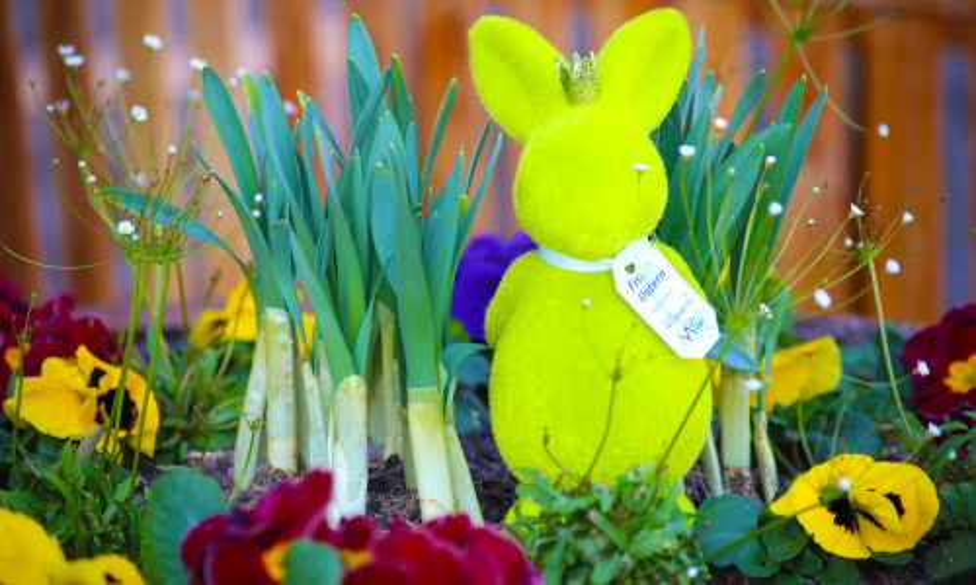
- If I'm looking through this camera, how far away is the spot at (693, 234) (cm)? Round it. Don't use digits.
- Sixty centimetres.
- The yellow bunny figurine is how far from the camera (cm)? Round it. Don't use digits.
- Fifty-four centimetres.
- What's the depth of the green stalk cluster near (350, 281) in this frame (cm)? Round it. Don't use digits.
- Fifty-seven centimetres.
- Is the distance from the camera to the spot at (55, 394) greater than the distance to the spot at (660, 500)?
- Yes.
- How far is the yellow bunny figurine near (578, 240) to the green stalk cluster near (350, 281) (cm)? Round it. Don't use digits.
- Nine centimetres.
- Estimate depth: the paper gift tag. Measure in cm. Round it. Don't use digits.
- Fifty-five centimetres.
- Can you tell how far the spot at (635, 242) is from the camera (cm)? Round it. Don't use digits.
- Fifty-five centimetres.
